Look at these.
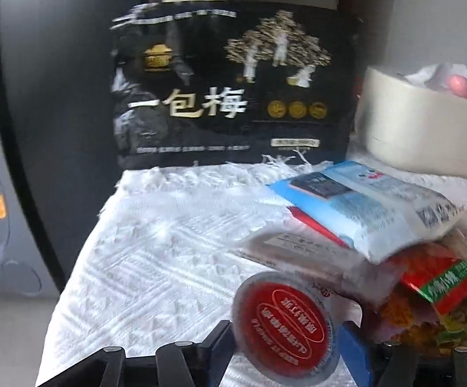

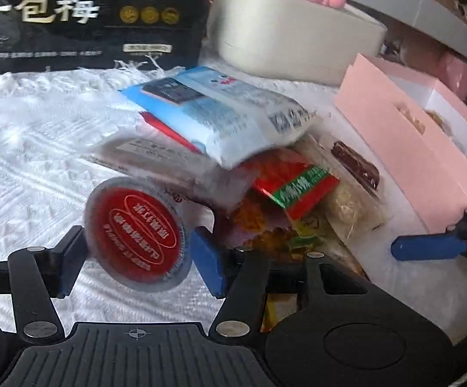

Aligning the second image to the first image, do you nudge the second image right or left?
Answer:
right
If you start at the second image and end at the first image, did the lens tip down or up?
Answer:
up
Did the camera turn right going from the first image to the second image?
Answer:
yes
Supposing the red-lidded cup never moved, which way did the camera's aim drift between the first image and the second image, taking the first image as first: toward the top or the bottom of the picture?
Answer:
the bottom
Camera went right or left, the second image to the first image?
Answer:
left
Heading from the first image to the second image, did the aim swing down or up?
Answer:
down
